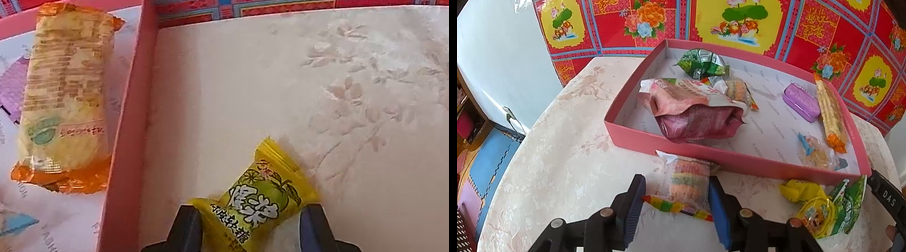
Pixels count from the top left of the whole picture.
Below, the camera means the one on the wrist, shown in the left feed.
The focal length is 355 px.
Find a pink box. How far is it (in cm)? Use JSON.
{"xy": [129, 141], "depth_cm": 13.2}
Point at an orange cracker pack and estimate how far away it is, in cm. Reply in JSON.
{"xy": [68, 106], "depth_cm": 13.5}
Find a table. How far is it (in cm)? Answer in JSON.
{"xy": [425, 141], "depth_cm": 14.2}
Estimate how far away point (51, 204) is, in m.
0.136
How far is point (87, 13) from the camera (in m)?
0.165
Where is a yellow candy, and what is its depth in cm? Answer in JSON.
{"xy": [255, 210], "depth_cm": 12.1}
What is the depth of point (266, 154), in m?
0.136
